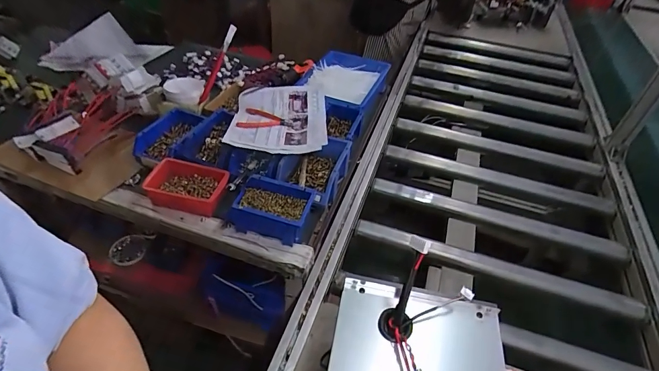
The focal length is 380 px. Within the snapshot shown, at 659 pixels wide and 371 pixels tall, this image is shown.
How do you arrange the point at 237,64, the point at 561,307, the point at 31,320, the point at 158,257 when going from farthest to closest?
the point at 237,64 → the point at 158,257 → the point at 561,307 → the point at 31,320

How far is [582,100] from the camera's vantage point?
4.306 feet

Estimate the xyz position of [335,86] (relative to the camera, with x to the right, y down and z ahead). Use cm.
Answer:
(1.8, -27.9, 106.0)

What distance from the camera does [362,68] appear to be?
44.83 inches

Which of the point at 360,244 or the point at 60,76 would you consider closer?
the point at 360,244

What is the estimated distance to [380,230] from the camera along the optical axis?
32.70 inches

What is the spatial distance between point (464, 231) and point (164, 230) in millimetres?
837

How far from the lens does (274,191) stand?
0.764 m

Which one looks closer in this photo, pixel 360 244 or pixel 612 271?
pixel 360 244

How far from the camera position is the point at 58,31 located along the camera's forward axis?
160.5cm

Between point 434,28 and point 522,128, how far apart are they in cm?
63.1

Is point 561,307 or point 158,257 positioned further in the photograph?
point 158,257

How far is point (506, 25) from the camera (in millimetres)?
1757

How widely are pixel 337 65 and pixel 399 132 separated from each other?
28.0cm

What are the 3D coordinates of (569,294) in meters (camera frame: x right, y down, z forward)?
(0.486, 0.221, 0.764)

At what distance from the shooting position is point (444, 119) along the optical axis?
4.264 feet

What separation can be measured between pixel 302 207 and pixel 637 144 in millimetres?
952

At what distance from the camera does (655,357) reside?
72.9cm

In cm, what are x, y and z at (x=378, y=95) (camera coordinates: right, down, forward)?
(15.3, -28.3, 118.2)

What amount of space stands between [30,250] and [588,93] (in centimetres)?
158.6

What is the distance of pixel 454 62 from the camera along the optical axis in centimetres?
142.5

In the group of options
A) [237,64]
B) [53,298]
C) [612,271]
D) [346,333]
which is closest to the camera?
[53,298]

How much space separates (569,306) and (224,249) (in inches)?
27.71
